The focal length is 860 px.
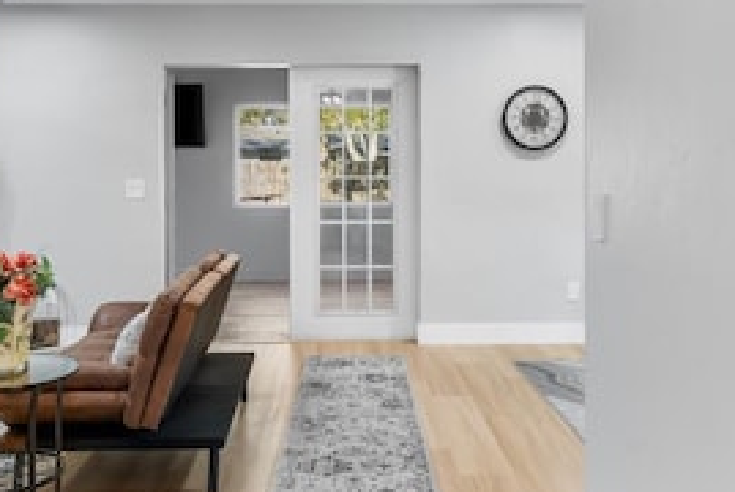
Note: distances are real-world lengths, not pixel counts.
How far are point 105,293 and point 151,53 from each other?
183 cm

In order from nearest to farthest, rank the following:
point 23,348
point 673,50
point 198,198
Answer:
point 673,50 < point 23,348 < point 198,198

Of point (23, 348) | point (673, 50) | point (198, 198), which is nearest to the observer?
point (673, 50)

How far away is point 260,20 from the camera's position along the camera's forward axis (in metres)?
6.28

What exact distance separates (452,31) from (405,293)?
2.02m

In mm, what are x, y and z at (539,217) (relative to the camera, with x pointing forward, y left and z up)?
(6430, -1290, 227)

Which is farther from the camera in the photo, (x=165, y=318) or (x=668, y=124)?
(x=165, y=318)

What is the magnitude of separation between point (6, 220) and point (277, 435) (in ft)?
10.7

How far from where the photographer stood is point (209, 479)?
11.5 ft

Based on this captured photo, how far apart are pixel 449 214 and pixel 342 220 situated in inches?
32.5

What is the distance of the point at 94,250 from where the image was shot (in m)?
6.41

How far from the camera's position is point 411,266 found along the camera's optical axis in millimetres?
6627

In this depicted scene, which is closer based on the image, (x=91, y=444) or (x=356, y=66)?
(x=91, y=444)

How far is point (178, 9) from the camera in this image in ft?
20.6

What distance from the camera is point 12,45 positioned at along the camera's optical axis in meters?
6.25

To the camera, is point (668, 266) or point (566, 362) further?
point (566, 362)

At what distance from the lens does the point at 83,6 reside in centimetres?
626

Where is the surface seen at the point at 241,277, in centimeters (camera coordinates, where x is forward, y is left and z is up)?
(1023, 150, -36)

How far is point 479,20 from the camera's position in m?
6.29

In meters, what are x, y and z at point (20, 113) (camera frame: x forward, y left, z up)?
(6.30, 2.58, 0.99)

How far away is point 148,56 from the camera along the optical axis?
630 cm

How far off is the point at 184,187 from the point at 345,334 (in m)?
3.94

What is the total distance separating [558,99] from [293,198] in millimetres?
2123
